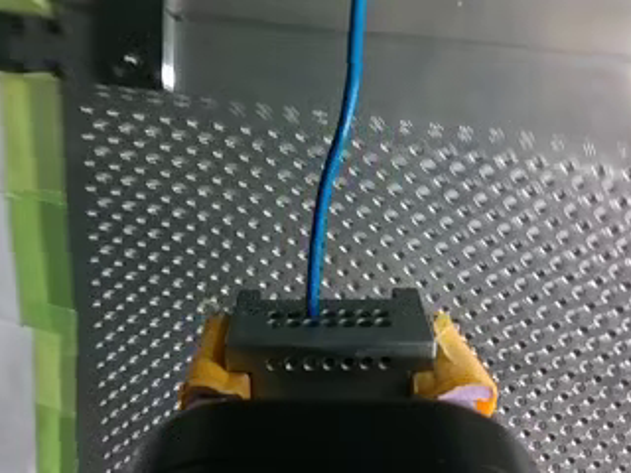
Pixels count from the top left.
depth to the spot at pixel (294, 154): 43 centimeters.
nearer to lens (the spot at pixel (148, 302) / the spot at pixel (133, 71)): The spot at pixel (133, 71).
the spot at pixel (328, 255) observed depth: 45 centimeters.
